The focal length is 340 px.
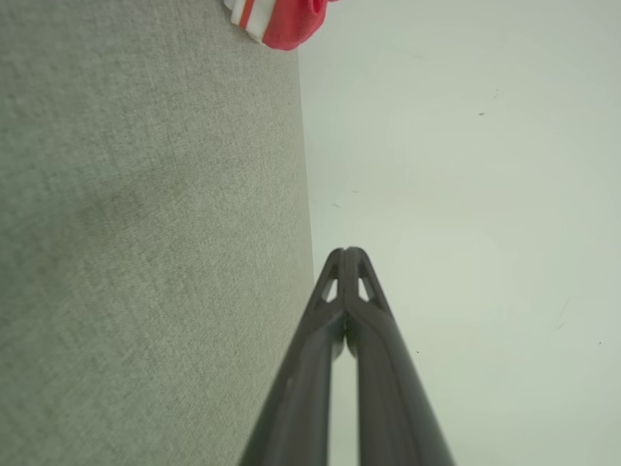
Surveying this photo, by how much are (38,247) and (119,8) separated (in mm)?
85

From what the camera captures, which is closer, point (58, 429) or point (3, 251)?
point (3, 251)

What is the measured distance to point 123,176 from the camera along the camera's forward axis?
0.425ft

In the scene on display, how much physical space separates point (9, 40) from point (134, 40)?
48mm

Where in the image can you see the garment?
[286, 14]

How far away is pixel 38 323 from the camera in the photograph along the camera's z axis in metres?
0.104

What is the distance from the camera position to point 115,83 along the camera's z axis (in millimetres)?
120

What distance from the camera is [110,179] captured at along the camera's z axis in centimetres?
12.3

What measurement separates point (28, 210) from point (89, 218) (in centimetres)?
2.1

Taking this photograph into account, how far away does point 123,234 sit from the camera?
133 mm

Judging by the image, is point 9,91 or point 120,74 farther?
point 120,74

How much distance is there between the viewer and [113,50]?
0.117 m

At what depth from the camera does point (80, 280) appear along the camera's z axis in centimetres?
11.6

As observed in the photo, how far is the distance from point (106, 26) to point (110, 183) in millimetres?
52

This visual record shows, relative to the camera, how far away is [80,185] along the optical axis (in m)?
0.111

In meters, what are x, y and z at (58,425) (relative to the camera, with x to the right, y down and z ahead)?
(-0.082, 0.063, 0.114)

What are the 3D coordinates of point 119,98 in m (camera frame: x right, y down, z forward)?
(-0.068, -0.048, 0.123)
